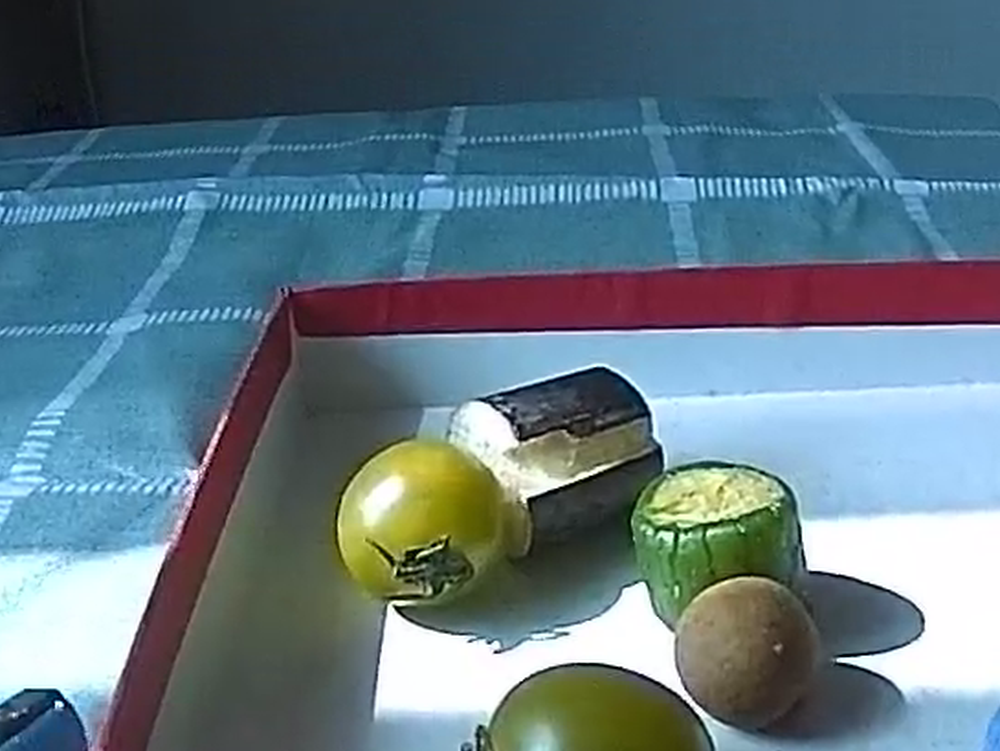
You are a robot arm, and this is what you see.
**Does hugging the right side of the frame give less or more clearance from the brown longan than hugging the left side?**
less

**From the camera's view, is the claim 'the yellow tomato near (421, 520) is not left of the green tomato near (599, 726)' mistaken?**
yes

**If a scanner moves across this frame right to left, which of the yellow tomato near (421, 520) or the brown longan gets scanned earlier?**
the brown longan

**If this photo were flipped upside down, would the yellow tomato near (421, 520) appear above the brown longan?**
no

